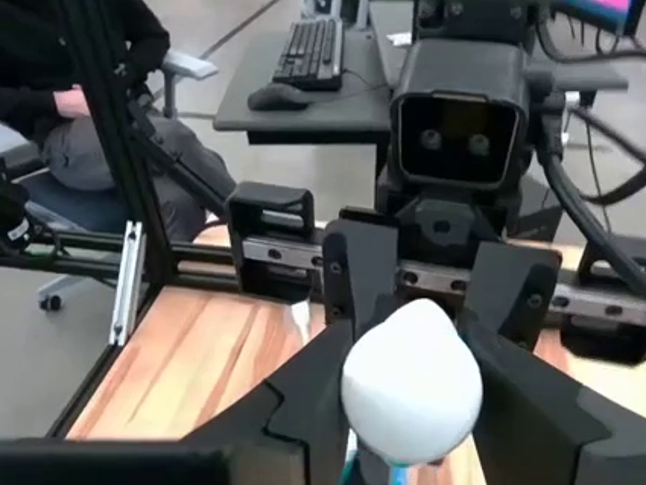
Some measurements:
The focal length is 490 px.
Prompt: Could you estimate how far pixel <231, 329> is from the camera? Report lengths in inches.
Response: 24.8 inches

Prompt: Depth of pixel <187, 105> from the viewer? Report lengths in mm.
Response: 3150 millimetres

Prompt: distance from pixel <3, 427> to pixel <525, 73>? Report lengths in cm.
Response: 165.6 centimetres

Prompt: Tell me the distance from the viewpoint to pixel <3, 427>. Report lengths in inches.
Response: 55.3 inches

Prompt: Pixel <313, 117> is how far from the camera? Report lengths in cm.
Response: 95.1 centimetres

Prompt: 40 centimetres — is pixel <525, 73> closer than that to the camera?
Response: Yep

